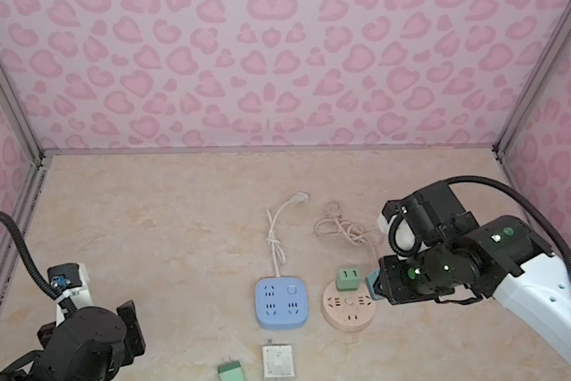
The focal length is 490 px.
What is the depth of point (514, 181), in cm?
121.9
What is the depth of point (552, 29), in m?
1.015
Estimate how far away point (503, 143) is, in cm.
123.8
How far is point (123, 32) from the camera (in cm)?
102.6
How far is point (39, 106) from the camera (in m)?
1.162
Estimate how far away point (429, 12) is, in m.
0.994
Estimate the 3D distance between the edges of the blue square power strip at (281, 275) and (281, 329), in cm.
10.2
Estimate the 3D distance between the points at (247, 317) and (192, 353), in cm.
12.3
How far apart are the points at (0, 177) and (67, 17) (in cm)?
40.3
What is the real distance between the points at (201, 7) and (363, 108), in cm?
45.6
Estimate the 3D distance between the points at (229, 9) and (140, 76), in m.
0.260
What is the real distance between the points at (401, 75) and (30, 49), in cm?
81.7
